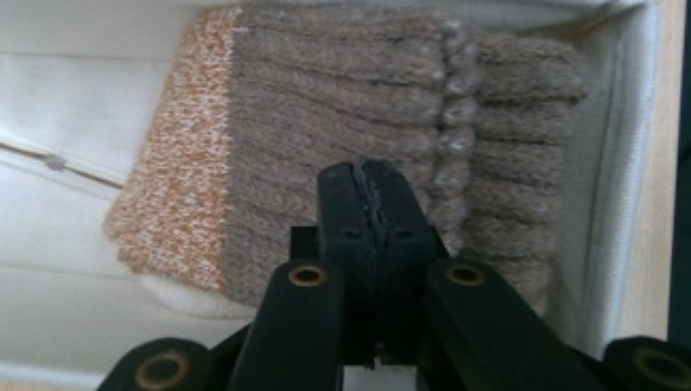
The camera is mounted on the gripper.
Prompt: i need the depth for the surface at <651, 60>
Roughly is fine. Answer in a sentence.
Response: I'd estimate 101 millimetres.

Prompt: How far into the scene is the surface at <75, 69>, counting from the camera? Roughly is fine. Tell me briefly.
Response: Around 195 millimetres.

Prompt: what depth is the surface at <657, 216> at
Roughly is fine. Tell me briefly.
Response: Depth: 203 millimetres.

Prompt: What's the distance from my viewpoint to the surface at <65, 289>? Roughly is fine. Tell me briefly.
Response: Looks like 186 millimetres.

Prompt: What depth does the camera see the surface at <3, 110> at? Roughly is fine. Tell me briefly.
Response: Roughly 192 millimetres.

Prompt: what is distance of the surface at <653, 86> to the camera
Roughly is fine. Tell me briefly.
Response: Roughly 102 millimetres.

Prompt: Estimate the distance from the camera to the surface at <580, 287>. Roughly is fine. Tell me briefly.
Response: 115 millimetres or so.

